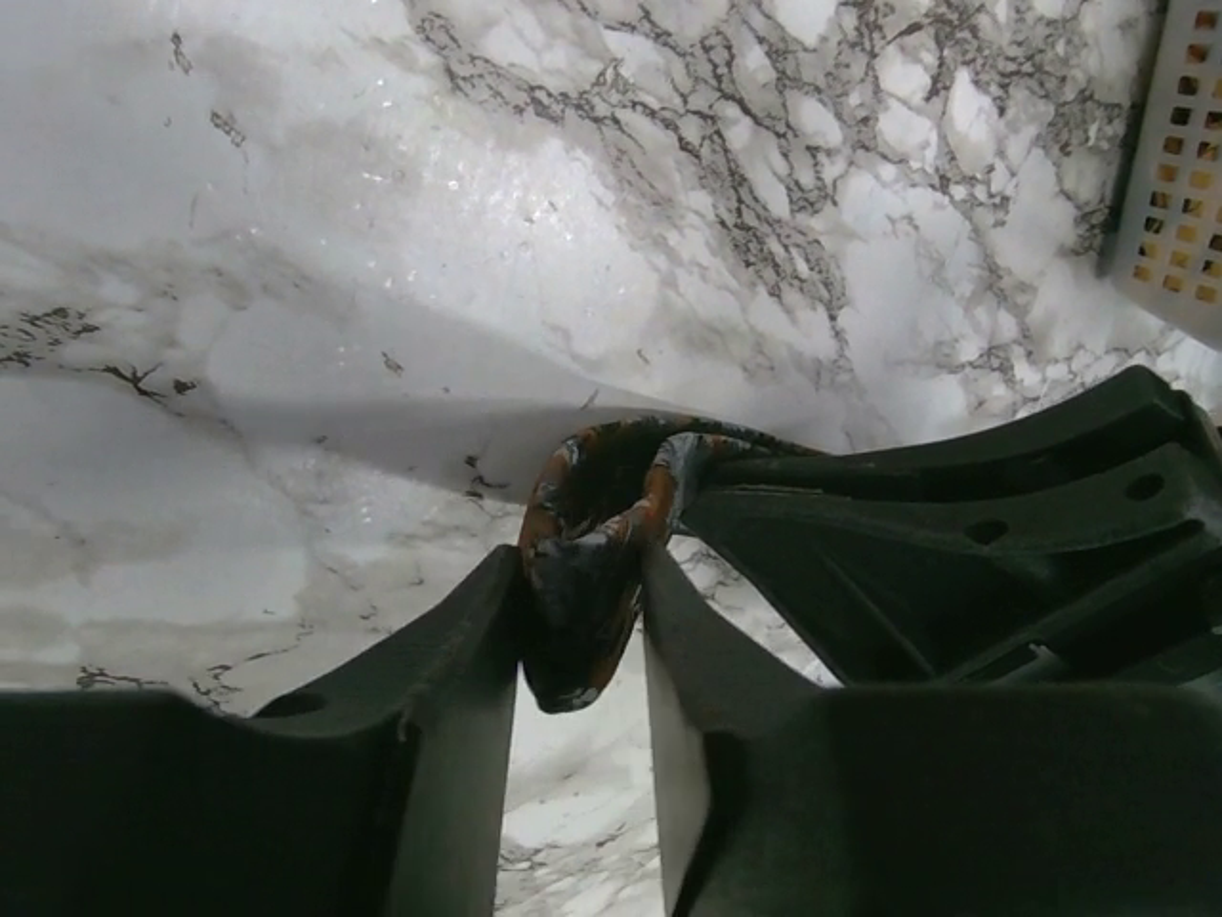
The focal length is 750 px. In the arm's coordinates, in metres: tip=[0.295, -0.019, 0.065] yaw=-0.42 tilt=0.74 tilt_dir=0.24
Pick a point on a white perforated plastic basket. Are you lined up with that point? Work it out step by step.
White perforated plastic basket: pixel (1169, 239)
Going straight down, the gripper lands at: (583, 562)
Error right in the image ≈ 0.294 m
Error up in the image ≈ 0.034 m
Image right, in the arm's axes = (cos(yaw), sin(yaw)) = (cos(-0.42), sin(-0.42)) = (0.913, -0.408)
Image up, in the arm's axes = (-sin(yaw), cos(yaw)) = (0.408, 0.913)
Move = error right × image right + error up × image up = 0.294 × (0.913, -0.408) + 0.034 × (0.408, 0.913) = (0.282, -0.089) m
New position = tip + move = (0.295, -0.019) + (0.282, -0.089) = (0.577, -0.108) m
Distance to move = √(0.282² + (-0.089)²) = 0.296 m
Lined up (within 0.02 m)? 0.296 ≥ 0.02, so no
